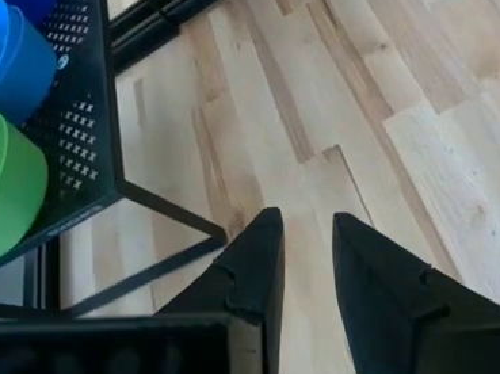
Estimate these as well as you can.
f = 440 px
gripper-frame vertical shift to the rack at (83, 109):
3.1cm down.
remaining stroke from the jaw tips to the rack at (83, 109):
24.6cm.
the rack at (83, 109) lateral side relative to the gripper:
Left.
